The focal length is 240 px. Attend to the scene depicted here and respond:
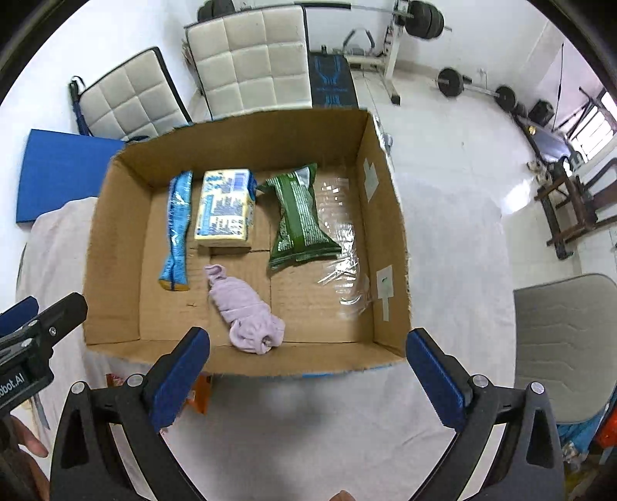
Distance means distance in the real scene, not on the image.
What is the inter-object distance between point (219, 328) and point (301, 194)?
0.188 m

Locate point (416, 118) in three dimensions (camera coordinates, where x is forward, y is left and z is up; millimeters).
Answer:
(1291, -759, 973)

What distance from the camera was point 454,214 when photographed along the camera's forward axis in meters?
0.312

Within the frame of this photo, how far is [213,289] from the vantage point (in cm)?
25.2

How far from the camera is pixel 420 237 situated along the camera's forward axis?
30.2 centimetres

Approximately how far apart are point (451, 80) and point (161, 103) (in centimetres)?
202.5

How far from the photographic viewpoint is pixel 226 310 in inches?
9.66

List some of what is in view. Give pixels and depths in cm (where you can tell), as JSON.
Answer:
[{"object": "open cardboard box", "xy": [116, 293], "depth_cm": 23.7}, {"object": "grey chair", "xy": [563, 347]}, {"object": "orange packet", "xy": [201, 395], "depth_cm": 24.1}, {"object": "pale cloth", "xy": [347, 424], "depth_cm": 24.1}, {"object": "blue packet", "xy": [177, 227], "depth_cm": 28.1}, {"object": "yellow pack", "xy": [226, 210], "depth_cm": 26.6}]

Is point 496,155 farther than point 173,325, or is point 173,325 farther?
point 496,155

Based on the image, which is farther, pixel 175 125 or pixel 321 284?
pixel 175 125

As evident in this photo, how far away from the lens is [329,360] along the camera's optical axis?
0.199m

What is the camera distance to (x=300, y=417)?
244 millimetres

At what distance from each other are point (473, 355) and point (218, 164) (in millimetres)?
452

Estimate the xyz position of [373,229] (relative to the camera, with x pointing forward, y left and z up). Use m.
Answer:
(0.257, -0.076, 0.035)

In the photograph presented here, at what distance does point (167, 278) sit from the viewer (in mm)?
273

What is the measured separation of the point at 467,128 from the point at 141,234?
204.2cm

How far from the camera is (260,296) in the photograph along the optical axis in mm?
284

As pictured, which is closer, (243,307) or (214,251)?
(243,307)
